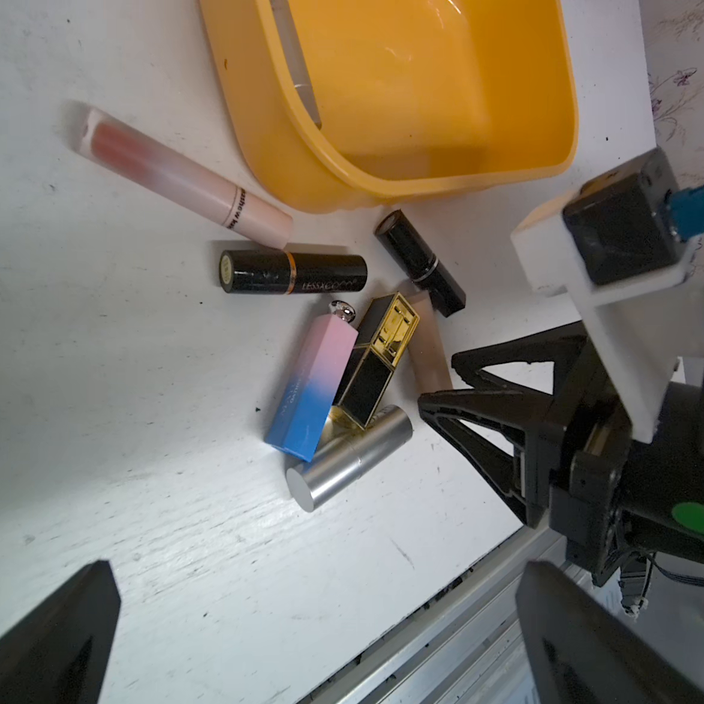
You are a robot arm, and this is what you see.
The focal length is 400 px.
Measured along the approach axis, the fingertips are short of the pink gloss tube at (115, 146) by 11.4cm.
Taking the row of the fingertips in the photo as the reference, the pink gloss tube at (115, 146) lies above it.
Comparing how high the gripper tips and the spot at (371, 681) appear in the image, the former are higher.
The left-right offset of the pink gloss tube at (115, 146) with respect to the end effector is 8.4cm left.
